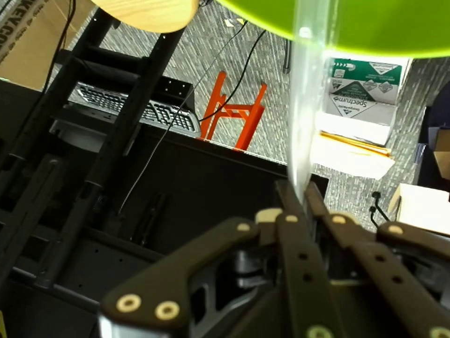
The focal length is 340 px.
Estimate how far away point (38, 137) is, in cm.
105.4
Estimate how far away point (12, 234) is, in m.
0.926
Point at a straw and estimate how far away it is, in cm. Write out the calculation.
Position in the image: (308, 94)
Opposite edges: (289, 101), (321, 103)
Size in the image = √((321 - 289)² + (103 - 101)²) = 32 px
Actual size ≈ 1.4 cm
Depth = focal length × actual size / size in the image = 340 × 1.4 / 32 = 14.9 cm
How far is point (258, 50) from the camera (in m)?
1.841
